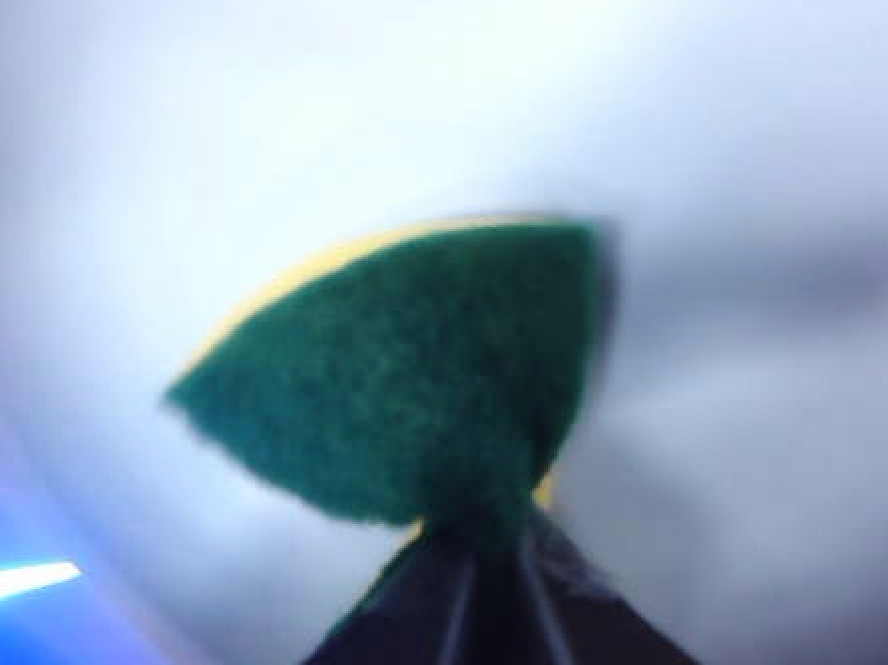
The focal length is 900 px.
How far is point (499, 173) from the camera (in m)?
0.179
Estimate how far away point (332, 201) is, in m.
0.184
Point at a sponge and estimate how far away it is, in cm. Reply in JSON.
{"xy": [402, 388], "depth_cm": 13.5}
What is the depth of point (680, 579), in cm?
18.3
